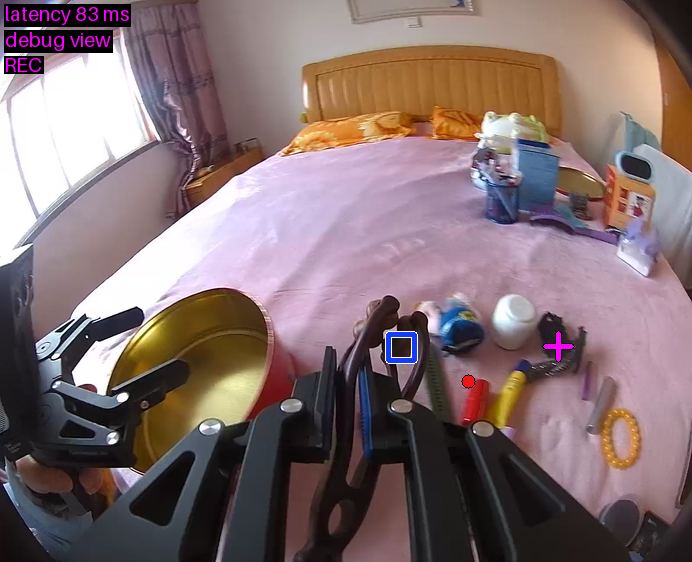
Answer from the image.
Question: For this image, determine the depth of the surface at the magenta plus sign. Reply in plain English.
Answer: In camera coordinates, the surface at the magenta plus sign has a depth of 0.257 m.

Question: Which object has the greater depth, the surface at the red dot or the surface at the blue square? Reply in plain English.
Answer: From the camera's viewpoint, the farther of the surface at the red dot and the surface at the blue square is the surface at the red dot.

